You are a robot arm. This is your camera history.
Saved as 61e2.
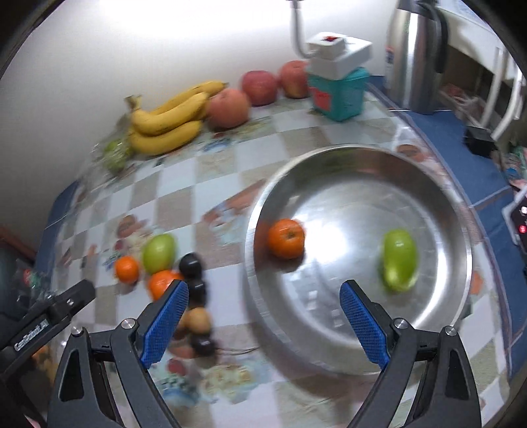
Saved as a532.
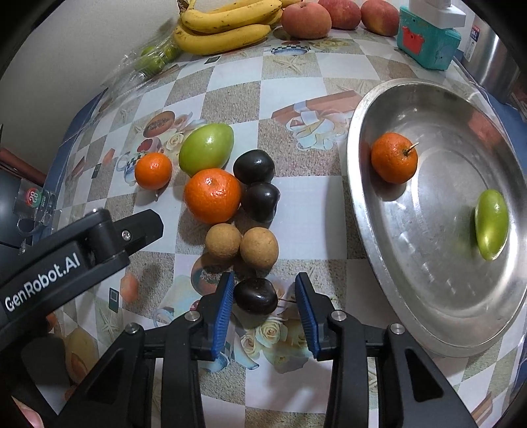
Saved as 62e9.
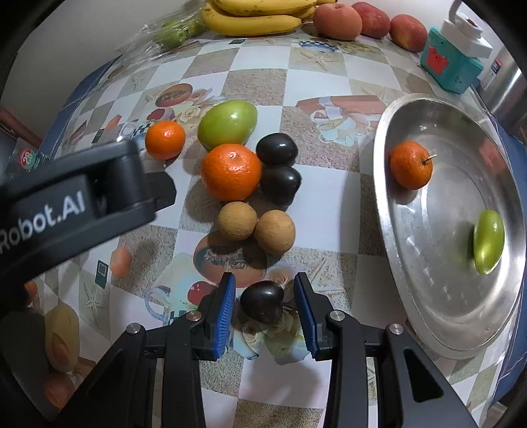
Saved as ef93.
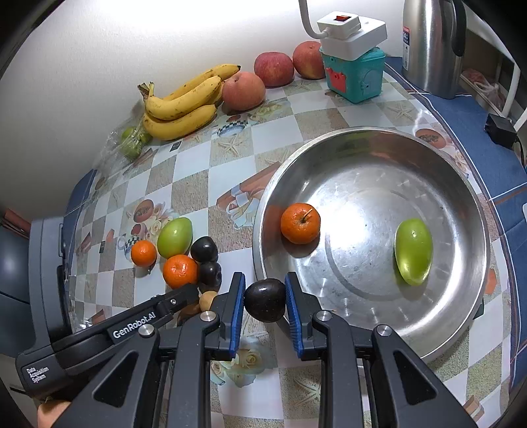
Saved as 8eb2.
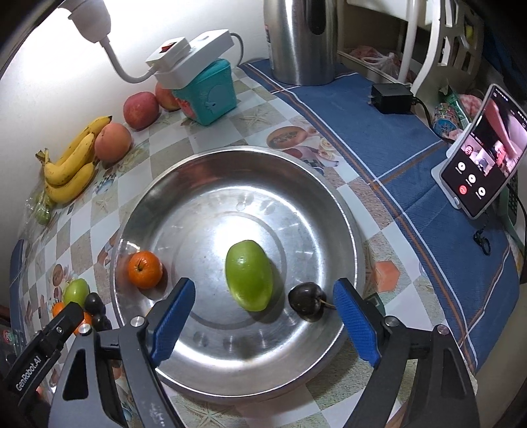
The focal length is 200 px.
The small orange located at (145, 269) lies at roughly 16cm from the camera.
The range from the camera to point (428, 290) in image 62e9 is 11cm.
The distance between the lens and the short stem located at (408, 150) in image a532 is 10cm.
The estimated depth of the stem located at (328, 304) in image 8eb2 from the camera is 15cm.
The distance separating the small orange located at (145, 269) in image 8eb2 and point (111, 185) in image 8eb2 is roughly 19cm.
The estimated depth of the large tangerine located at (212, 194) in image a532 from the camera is 13cm.
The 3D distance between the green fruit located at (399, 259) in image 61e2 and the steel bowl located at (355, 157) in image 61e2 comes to 13cm.
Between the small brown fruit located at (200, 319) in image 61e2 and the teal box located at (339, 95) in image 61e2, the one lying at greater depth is the teal box.
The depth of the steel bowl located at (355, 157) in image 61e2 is 21cm.
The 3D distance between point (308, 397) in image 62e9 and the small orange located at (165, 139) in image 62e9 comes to 23cm.
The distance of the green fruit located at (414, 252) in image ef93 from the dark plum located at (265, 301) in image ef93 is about 12cm.
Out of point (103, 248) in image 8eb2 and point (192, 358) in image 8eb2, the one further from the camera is point (103, 248) in image 8eb2.
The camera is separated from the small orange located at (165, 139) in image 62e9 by 14cm.
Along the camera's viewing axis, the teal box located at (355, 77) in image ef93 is 20cm out.
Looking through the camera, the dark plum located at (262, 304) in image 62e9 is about 11cm away.
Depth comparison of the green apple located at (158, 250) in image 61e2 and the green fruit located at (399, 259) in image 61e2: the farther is the green apple.
